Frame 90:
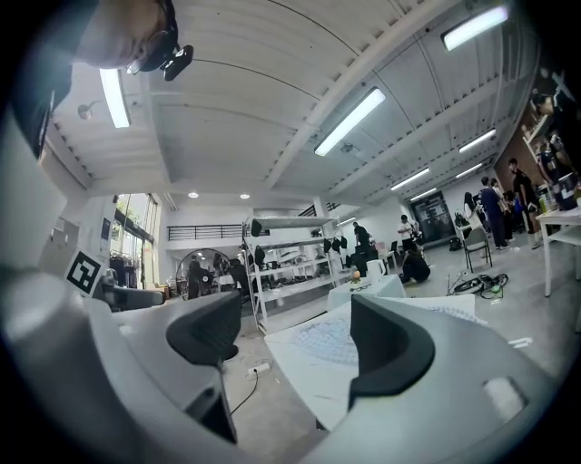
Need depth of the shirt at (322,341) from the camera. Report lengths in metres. 0.45 m
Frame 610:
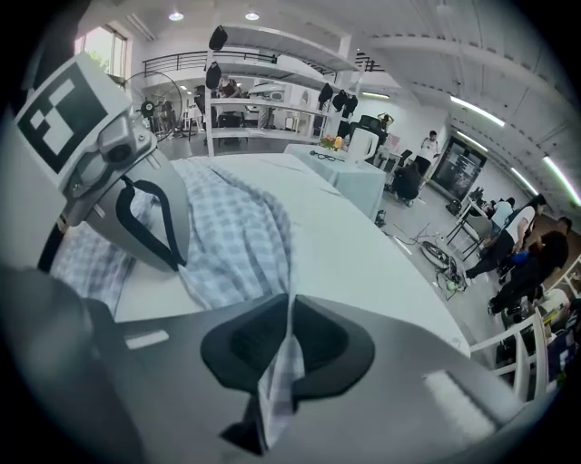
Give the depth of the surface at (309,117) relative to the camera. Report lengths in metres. 3.70 m
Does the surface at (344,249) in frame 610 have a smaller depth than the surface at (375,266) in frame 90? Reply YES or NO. YES
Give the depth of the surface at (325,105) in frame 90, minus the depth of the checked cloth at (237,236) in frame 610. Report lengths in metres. 1.16 m
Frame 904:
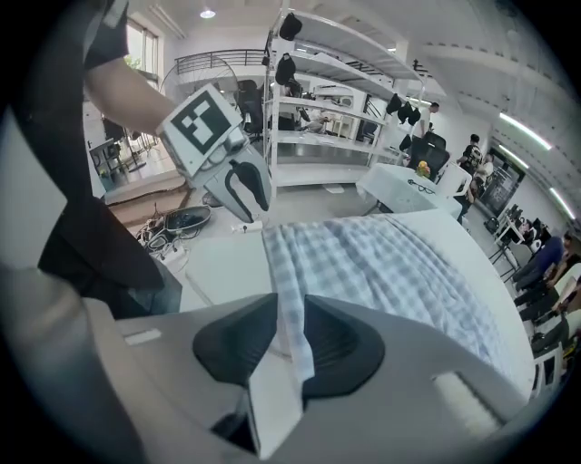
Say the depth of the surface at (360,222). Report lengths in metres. 0.21 m
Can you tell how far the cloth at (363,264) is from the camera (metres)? 0.16 m
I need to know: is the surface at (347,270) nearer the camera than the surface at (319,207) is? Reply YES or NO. YES
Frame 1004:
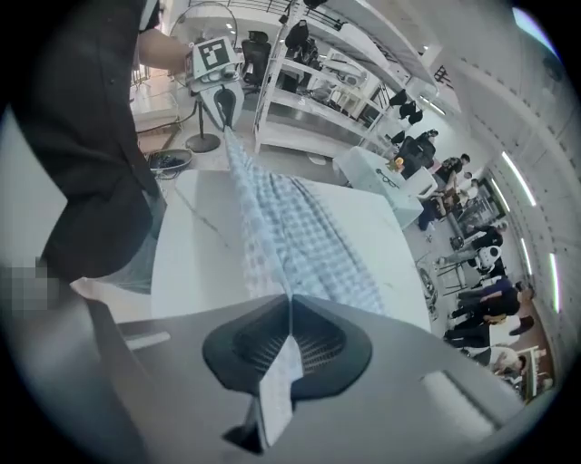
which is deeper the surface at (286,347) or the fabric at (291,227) the fabric at (291,227)
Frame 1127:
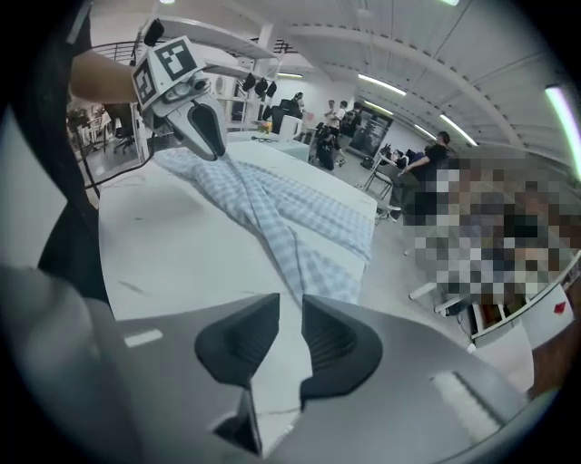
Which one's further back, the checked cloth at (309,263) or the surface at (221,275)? the checked cloth at (309,263)
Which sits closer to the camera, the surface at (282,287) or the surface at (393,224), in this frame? the surface at (282,287)
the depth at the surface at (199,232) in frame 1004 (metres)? 0.22 m
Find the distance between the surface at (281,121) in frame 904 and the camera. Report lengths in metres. 2.09 m
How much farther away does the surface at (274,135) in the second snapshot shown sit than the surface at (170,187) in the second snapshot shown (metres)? 1.40 m
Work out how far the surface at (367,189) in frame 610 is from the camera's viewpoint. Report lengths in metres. 0.93 m
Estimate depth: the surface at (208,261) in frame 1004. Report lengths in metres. 0.20 m
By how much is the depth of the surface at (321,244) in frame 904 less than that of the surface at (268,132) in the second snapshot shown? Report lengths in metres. 1.36 m
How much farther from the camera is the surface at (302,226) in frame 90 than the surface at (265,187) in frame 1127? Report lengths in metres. 2.77 m
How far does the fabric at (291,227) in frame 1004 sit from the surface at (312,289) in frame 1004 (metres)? 0.13 m
